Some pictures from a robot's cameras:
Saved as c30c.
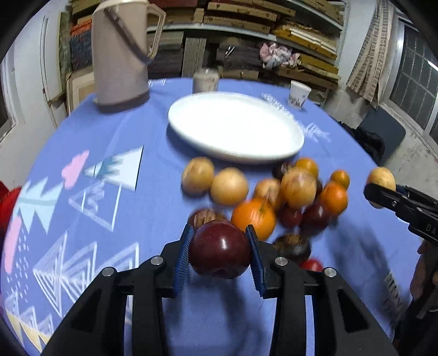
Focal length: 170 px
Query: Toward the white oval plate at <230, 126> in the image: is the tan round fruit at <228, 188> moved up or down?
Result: up
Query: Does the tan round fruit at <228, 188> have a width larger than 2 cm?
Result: yes
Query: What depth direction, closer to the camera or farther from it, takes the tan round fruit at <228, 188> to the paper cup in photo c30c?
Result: farther
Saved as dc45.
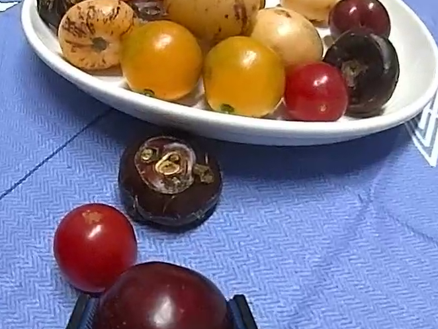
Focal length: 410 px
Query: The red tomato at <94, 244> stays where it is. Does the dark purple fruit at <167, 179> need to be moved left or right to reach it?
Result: left
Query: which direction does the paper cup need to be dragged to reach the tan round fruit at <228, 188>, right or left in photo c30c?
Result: left
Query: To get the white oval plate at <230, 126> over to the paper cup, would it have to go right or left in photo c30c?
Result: right
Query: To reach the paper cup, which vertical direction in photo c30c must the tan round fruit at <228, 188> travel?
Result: up
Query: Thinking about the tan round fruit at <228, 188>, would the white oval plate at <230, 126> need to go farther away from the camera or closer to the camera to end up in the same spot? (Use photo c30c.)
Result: closer
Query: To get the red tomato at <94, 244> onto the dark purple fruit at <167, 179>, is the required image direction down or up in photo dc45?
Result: up
